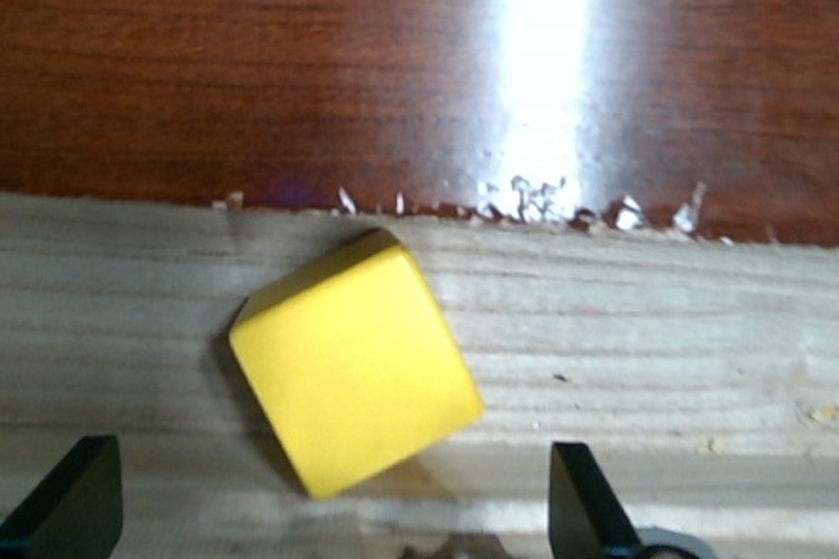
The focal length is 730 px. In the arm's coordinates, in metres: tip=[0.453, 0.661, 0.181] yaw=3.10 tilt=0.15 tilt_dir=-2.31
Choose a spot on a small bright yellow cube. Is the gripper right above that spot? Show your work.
Small bright yellow cube: at (354, 361)
Where the gripper would land: (339, 434)
Offset right in the image ≈ 0.004 m
Offset up in the image ≈ 0.018 m
Image right, in the arm's axes = (cos(yaw), sin(yaw)) = (cos(3.10), sin(3.10)) = (-0.999, 0.042)
Image up, in the arm's axes = (-sin(yaw), cos(yaw)) = (-0.042, -0.999)
Move = offset right * image right + offset up * image up = 0.004 * (-0.999, 0.042) + 0.018 * (-0.042, -0.999) = (-0.005, -0.018) m
Target = tip + move = (0.453, 0.661) + (-0.005, -0.018) = (0.448, 0.643) m
Length of the move = sqrt((-0.005)^2 + (-0.018)^2) = 0.019 m
Lined up (within 0.02 m)? 0.019 < 0.02, so yes
